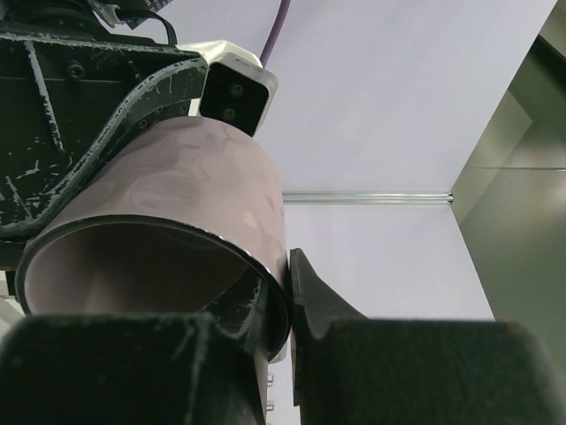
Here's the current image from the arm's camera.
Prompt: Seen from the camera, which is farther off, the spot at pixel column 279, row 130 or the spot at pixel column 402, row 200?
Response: spot at pixel column 402, row 200

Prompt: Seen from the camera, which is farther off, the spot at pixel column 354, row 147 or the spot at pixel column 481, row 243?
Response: spot at pixel column 481, row 243

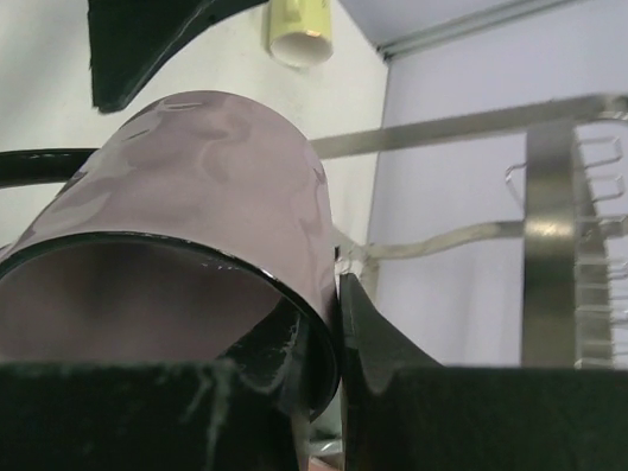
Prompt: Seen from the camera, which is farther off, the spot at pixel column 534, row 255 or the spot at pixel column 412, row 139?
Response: spot at pixel column 412, row 139

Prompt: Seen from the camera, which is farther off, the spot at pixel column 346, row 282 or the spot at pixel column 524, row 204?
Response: spot at pixel column 524, row 204

